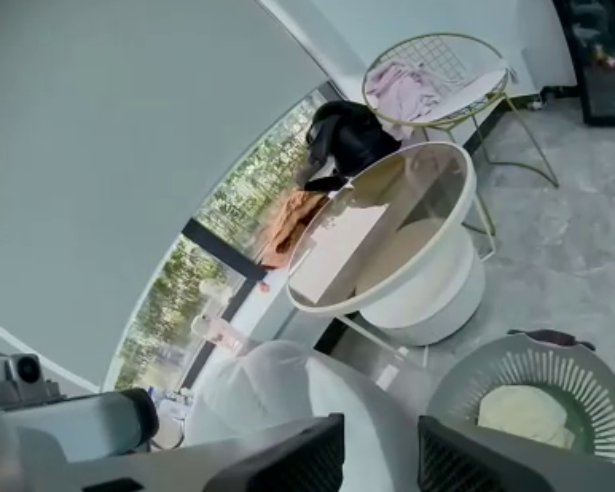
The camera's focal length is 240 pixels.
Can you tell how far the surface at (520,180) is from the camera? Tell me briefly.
Maybe 819 mm.
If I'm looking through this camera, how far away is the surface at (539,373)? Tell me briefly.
The depth is 248 mm.
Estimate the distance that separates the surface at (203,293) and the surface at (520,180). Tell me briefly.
I get 1660 mm.
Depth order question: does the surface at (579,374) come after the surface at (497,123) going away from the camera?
No
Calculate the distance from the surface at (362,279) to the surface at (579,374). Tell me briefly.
About 444 mm, straight-line.
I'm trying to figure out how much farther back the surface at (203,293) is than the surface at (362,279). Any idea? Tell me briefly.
Something like 813 mm.
